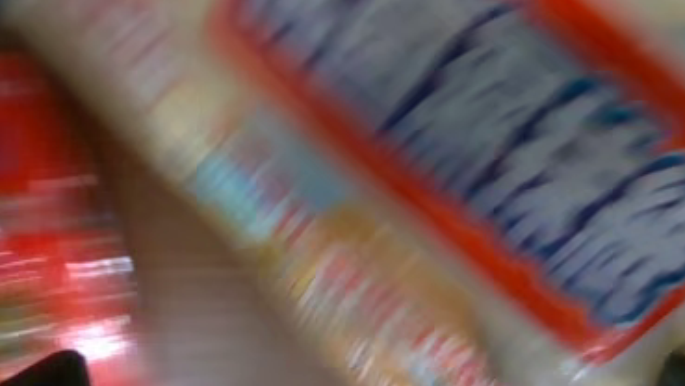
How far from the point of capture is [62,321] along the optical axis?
18.0cm

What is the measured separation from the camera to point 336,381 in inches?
6.29

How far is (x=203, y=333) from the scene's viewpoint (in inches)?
7.25

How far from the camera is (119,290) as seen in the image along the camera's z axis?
188mm

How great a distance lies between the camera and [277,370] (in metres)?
0.170

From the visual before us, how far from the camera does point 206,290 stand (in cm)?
17.9

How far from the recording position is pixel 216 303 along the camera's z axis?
0.178 m

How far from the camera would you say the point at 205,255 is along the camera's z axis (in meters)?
0.176

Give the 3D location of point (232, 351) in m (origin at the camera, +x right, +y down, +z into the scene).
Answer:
(-0.032, 0.046, 0.179)

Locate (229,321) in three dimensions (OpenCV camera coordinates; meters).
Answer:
(-0.032, 0.037, 0.177)
